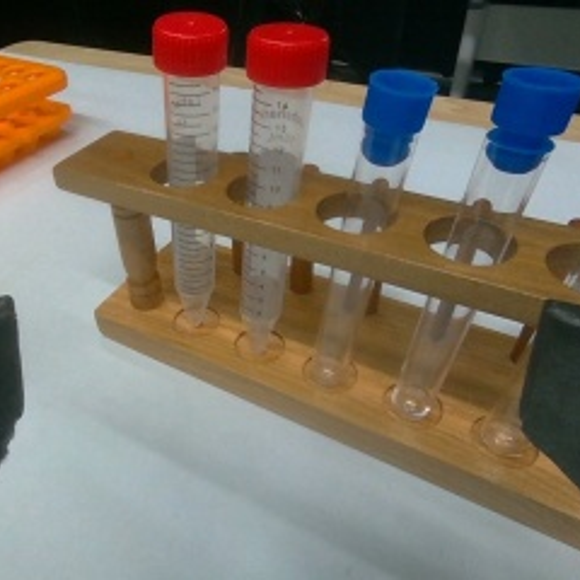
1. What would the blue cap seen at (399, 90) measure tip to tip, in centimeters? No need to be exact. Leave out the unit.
2
